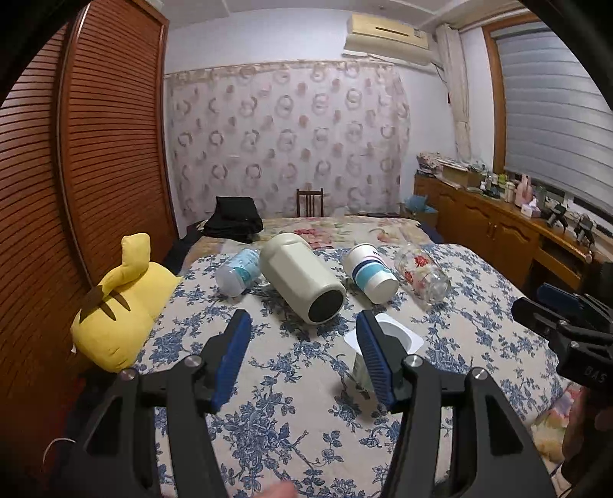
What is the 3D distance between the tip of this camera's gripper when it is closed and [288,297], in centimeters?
17.9

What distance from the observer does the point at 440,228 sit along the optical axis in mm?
1798

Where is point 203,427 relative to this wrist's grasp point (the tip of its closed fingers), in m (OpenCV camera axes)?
(-0.027, 0.012, -0.084)

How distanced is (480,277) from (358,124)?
75.53 inches

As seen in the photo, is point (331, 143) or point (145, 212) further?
point (331, 143)

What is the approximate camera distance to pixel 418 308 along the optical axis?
33.0 centimetres

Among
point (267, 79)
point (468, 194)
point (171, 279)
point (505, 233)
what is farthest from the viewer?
point (267, 79)

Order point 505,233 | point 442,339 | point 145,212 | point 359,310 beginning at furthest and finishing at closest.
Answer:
point 505,233
point 145,212
point 359,310
point 442,339

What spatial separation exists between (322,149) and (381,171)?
59.3 centimetres

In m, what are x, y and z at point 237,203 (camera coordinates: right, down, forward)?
(-0.394, -0.295, 1.313)

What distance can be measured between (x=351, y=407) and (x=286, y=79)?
223.6cm

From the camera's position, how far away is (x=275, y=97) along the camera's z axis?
1.72 meters

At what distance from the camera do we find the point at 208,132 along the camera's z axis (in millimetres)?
1783

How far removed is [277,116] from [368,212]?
1239 mm

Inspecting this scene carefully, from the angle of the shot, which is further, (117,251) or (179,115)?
(179,115)

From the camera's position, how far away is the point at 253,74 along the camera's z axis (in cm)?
159.2

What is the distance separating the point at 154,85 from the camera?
0.80 meters

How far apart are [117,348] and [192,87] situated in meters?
2.19

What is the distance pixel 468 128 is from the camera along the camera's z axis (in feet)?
5.07

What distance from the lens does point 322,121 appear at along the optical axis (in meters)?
1.85

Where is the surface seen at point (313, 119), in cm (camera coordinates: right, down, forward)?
(7.3, -118.9, 183.5)

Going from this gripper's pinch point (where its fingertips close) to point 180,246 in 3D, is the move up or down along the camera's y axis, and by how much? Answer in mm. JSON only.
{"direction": "up", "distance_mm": 72}

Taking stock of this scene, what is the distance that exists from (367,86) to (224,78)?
1.29m

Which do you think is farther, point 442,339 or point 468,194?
point 468,194

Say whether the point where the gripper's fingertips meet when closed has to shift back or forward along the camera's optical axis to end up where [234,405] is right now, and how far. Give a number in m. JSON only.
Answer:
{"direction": "forward", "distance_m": 0.066}

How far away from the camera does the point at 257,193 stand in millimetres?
2078

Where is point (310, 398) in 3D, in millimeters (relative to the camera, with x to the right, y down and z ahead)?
(6, 148, 209)
